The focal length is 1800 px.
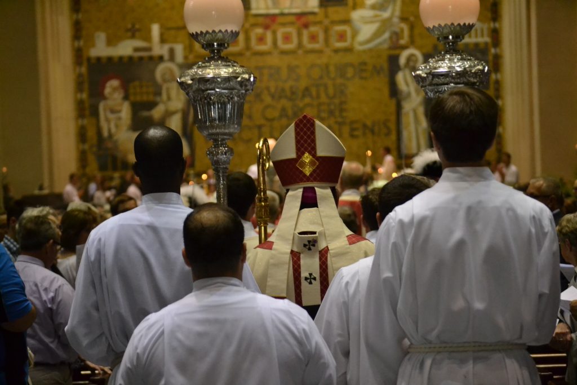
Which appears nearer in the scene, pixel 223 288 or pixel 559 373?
pixel 223 288

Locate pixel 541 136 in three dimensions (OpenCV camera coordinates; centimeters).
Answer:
(544, -120, 3856)

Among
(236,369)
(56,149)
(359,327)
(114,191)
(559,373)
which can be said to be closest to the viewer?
(236,369)

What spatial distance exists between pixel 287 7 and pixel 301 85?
6.36 feet

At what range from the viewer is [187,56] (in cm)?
4259

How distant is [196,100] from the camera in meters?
9.43

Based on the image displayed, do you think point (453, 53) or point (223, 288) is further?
point (453, 53)

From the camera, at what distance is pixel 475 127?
5898 millimetres

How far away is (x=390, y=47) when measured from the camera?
41812 millimetres

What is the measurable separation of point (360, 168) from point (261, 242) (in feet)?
28.7

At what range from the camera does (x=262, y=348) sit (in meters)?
5.32

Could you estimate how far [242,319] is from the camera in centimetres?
531

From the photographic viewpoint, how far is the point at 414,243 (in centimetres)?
587

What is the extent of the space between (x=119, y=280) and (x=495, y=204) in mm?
1610

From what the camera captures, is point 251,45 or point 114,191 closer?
point 114,191

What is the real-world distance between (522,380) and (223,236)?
1.14 m

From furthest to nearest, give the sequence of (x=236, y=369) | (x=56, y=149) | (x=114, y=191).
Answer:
(x=56, y=149) → (x=114, y=191) → (x=236, y=369)

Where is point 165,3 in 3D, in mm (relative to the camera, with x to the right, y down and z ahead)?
(-2933, -4518, 43000)

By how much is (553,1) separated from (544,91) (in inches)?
78.6

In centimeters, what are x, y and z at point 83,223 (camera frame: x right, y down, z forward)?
(-137, 21, 1199)

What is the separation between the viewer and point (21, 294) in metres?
7.75

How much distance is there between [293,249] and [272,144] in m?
18.1

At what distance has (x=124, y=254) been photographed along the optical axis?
22.4 feet
